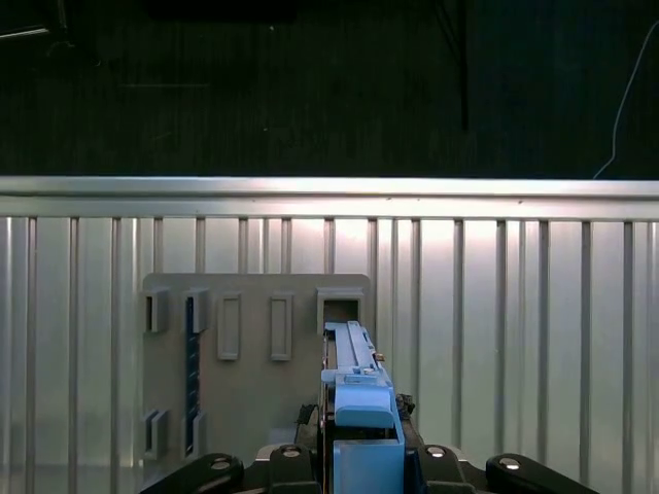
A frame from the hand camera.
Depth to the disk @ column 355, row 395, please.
The depth is 13.2 centimeters.
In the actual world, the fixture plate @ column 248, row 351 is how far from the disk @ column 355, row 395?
Close to 25.0 centimeters.
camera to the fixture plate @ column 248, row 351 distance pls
Estimated at 36.6 centimeters.
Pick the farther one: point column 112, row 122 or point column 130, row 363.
The farther one is point column 112, row 122.
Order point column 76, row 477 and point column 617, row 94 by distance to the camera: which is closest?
It's point column 76, row 477.
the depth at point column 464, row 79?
Depth: 113.3 centimeters.
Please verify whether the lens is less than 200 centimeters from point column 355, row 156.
yes
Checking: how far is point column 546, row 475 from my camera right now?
About 10.1 centimeters from the camera.
